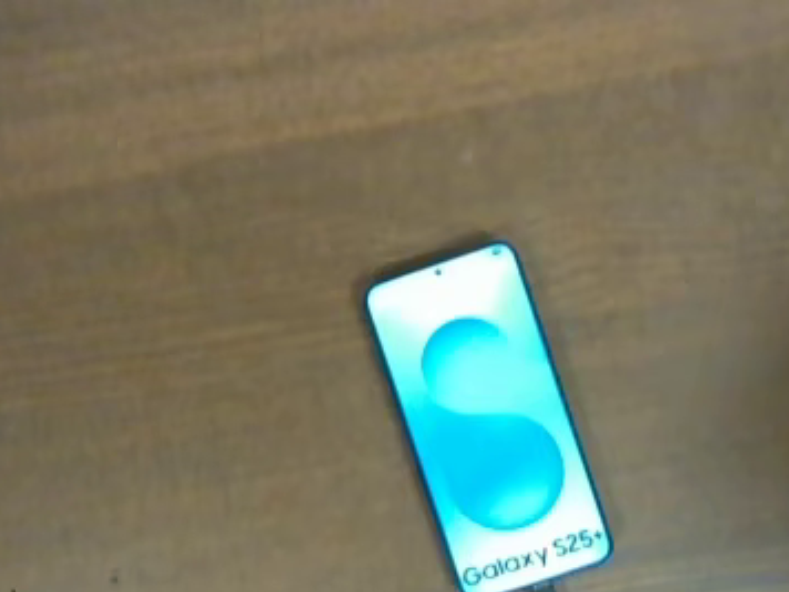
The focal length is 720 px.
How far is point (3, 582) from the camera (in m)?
0.35
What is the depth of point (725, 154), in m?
0.34
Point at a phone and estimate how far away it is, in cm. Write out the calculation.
Position in the image: (453, 313)
Edges: (435, 263), (541, 581)
Apparent span = √((541 - 435)² + (581 - 263)²) = 335 px
Actual span ≈ 15.8 cm
Distance from the camera = focal length · actual span / apparent span = 720 · 15.8 / 335 = 34.0 cm
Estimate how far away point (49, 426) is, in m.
0.35
